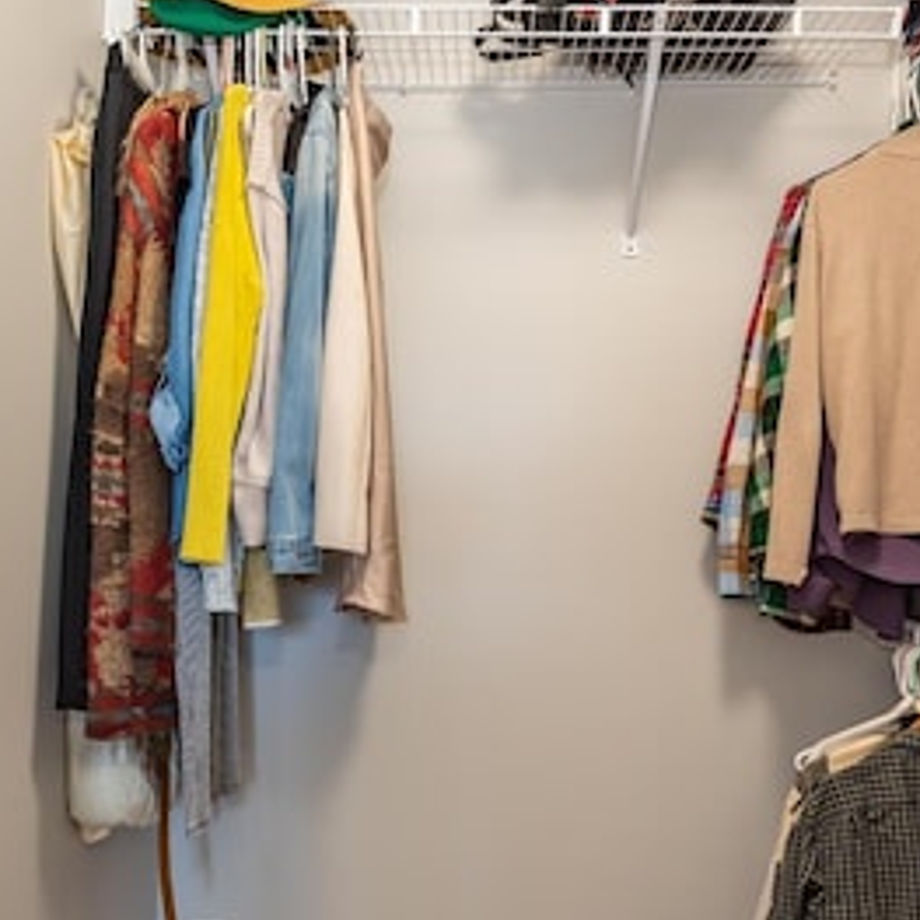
lens-to-purple garment at x=893, y=564 distance	206 cm
viewer distance to the black hanging garment at x=89, y=365	200 cm
the spot at pixel x=348, y=218 depth value	208 cm
estimated depth of the spot at pixel x=288, y=428	204 cm
the spot at pixel x=855, y=246 range from camera	211 cm
